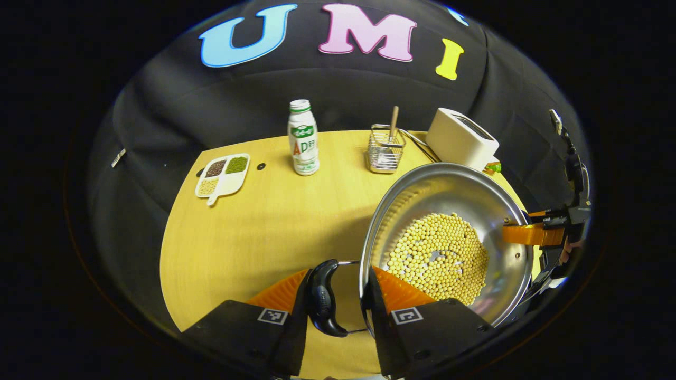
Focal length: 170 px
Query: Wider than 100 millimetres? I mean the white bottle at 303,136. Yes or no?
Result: no
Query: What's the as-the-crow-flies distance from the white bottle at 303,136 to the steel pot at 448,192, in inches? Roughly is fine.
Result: My estimate is 11 inches.
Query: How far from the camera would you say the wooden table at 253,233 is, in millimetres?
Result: 298 millimetres.
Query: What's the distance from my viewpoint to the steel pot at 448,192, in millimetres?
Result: 206 millimetres.
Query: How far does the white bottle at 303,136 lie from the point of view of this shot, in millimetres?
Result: Close to 315 millimetres.
